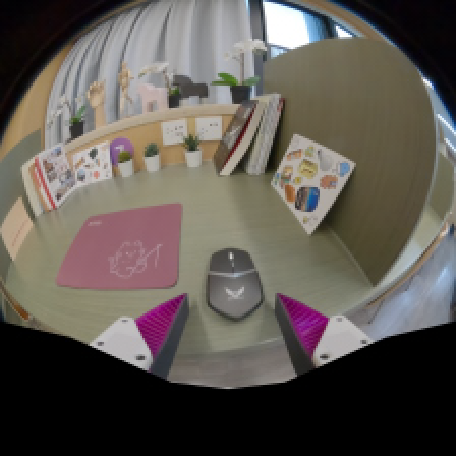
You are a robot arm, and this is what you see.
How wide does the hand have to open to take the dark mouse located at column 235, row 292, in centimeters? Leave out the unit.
5.8
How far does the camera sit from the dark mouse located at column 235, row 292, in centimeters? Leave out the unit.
18.3
